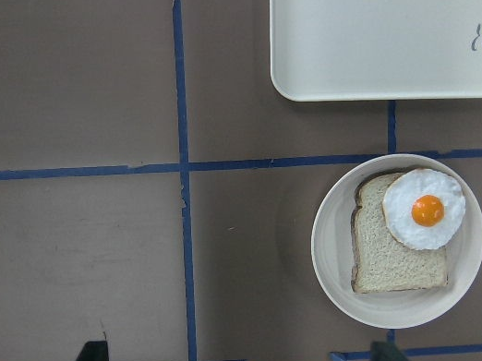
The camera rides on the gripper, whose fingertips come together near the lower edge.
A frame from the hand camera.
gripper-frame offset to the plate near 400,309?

Shift 21.6 cm right, 11.1 cm down and 33.2 cm forward.

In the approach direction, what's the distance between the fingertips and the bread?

Close to 32.5 cm.

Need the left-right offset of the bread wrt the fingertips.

19.6 cm right to line up with the bread.

